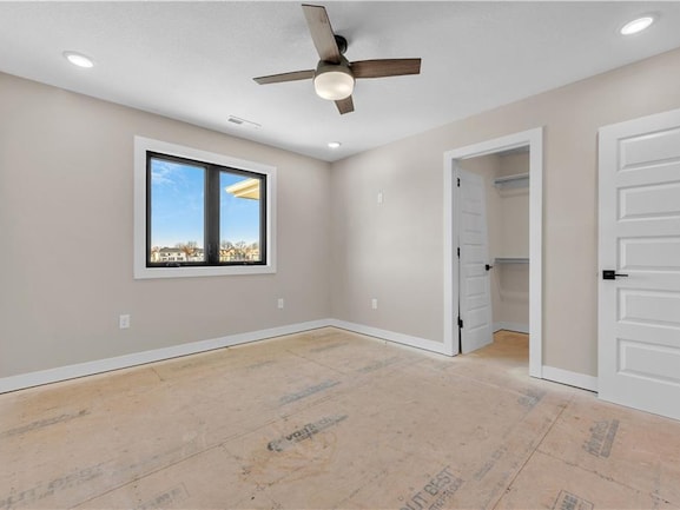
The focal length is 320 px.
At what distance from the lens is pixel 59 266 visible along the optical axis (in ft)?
9.53

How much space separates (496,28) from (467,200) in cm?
193

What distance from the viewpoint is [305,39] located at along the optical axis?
7.14ft

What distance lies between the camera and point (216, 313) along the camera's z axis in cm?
384

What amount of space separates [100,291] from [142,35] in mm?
2219

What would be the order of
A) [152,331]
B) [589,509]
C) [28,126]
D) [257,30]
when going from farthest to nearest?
[152,331]
[28,126]
[257,30]
[589,509]

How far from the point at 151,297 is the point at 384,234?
2770 mm

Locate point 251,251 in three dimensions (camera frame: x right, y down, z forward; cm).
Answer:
(-116, -5, 431)

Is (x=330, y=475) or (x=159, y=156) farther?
(x=159, y=156)

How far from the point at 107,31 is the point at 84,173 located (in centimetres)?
141

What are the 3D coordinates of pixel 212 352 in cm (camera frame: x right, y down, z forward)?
(-142, 110, 367)

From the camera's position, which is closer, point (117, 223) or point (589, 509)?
point (589, 509)

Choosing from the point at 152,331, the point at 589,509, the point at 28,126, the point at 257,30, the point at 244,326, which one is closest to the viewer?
the point at 589,509

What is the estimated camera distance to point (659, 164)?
7.24 ft

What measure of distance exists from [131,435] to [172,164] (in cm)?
274

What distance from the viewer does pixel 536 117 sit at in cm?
285

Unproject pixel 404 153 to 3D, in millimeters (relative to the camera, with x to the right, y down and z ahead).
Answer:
(808, -1255, 3976)

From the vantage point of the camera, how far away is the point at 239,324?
4.03 m

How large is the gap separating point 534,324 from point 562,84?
6.80 ft

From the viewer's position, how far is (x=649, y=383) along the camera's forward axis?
7.24 ft

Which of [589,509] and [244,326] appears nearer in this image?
[589,509]

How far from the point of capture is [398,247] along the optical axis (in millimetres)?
4074

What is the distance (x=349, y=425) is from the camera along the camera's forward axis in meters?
2.08
